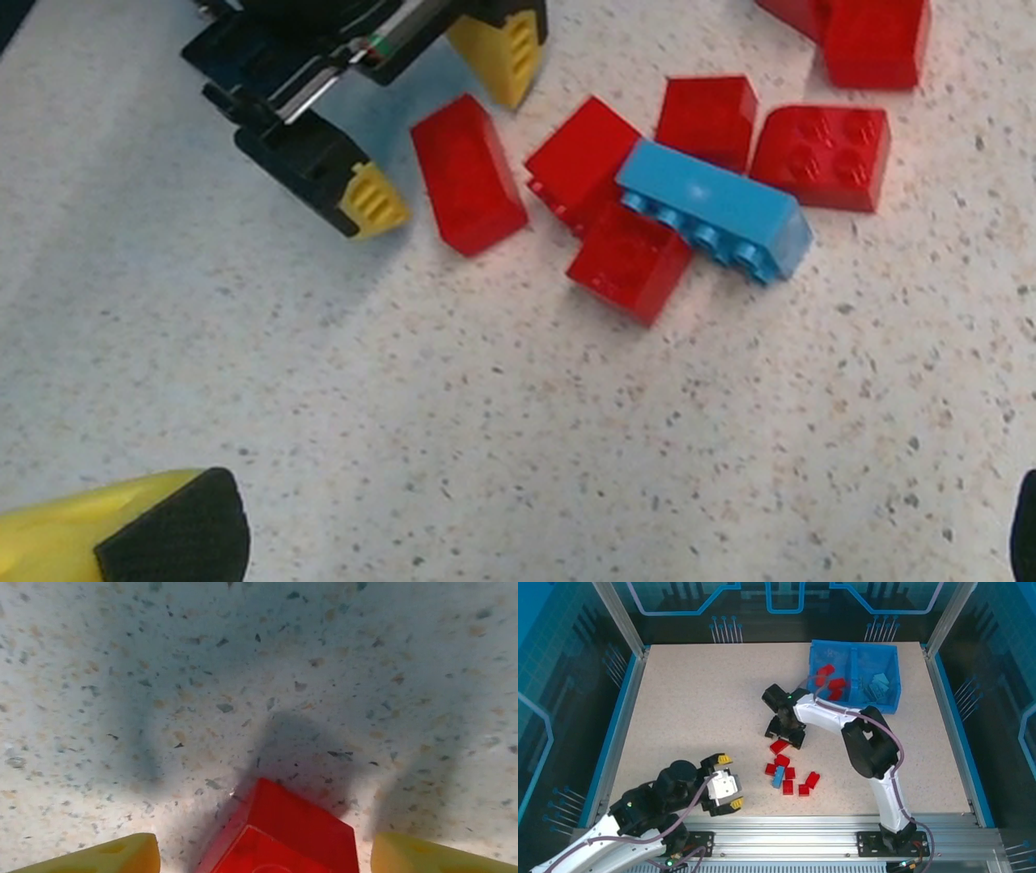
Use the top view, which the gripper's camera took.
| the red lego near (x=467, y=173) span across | 34 mm |
